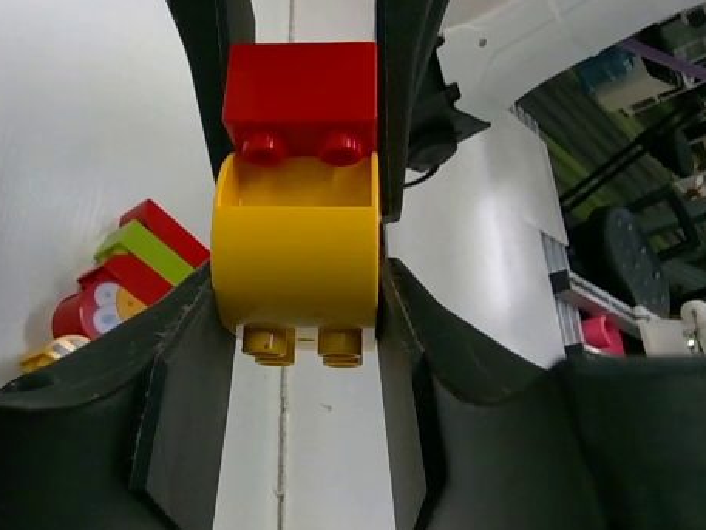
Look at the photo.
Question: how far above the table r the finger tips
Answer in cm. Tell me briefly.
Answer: The tips are 23.5 centimeters up.

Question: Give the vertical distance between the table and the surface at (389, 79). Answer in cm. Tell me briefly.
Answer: Its height is 27.4 centimeters.

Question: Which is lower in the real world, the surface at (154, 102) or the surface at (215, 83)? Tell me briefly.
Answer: It's the surface at (154, 102).

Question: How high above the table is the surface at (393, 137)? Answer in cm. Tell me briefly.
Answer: Its height is 26.7 centimeters.

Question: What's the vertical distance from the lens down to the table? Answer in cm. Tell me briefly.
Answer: The camera is at 33.5 centimeters.

